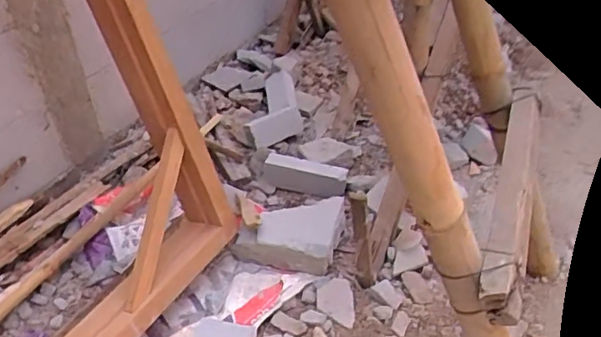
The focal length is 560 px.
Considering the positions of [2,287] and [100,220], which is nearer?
[2,287]

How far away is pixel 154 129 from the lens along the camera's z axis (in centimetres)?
115.0

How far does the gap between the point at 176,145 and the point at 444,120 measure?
3.021 feet

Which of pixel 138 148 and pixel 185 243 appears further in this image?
pixel 138 148

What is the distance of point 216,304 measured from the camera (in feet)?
3.84

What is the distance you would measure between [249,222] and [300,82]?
80.9cm

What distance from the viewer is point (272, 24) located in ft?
7.23

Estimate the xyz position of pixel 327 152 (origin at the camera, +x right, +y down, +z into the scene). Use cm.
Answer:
(7.4, -4.5, 153.2)

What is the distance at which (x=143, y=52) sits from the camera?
40.07 inches

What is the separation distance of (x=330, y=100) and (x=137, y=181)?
670 millimetres

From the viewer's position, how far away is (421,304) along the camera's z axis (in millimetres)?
1158

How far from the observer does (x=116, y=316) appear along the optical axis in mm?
1050

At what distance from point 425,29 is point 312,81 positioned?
0.70 metres

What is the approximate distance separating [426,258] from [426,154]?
2.143ft

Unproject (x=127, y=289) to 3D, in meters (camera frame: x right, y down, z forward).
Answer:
(-0.348, 0.244, 1.126)

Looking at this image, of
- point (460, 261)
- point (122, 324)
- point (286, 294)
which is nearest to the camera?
point (460, 261)

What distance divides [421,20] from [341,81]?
681 mm

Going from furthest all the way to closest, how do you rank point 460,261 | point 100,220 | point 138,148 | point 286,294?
1. point 138,148
2. point 100,220
3. point 286,294
4. point 460,261

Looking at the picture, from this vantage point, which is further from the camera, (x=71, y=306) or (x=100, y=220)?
(x=100, y=220)

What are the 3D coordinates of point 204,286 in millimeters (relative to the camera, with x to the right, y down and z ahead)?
(-215, 264, 1252)

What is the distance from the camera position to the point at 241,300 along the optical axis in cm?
117.3

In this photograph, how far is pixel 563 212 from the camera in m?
1.45

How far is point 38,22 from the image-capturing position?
1315 millimetres
